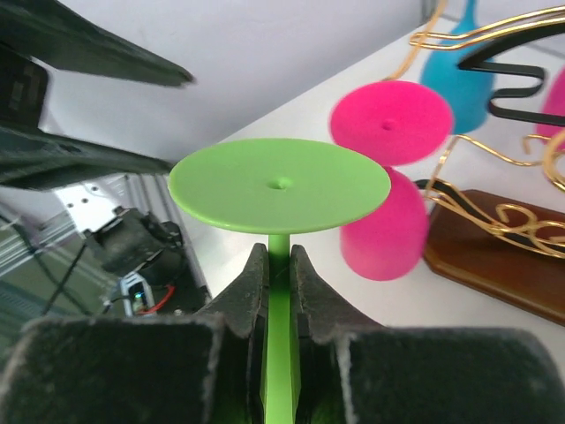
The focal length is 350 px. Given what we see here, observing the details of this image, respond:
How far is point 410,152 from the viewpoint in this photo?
0.203 meters

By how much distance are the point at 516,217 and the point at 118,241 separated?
49.8 cm

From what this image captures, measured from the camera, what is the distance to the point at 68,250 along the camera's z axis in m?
0.713

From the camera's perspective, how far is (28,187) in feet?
0.556

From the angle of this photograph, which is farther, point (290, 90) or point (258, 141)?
point (290, 90)

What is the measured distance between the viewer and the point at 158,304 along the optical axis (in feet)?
1.660

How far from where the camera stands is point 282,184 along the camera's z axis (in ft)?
0.403

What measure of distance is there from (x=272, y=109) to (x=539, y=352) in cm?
81.2

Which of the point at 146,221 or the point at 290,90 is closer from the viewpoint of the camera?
the point at 146,221

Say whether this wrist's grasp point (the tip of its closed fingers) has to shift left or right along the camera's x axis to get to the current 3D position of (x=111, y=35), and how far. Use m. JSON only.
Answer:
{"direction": "left", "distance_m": 0.070}

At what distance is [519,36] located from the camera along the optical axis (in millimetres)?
231

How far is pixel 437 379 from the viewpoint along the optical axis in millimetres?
31

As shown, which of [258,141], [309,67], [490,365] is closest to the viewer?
[490,365]

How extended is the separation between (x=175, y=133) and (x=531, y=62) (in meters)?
0.692

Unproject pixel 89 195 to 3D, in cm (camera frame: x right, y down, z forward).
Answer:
(-24.0, -2.0, 42.0)

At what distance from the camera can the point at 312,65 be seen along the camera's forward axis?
77.7 centimetres

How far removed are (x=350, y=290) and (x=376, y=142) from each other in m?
0.276

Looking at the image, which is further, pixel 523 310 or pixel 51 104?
pixel 51 104

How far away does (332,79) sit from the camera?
2.424 feet

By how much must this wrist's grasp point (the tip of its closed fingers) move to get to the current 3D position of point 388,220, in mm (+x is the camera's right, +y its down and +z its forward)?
(84, -10, 124)

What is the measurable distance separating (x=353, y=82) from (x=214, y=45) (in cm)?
28.8

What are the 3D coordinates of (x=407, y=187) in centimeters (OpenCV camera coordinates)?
(9.7, -1.9, 27.2)

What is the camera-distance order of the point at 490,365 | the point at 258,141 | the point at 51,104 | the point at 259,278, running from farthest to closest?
the point at 51,104
the point at 258,141
the point at 259,278
the point at 490,365

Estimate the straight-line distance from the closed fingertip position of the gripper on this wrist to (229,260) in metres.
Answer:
0.395

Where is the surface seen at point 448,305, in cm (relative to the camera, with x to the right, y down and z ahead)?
(19.1, 11.0, 40.3)

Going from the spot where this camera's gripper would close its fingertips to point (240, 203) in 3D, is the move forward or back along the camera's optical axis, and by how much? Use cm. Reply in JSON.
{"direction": "back", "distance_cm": 4.3}
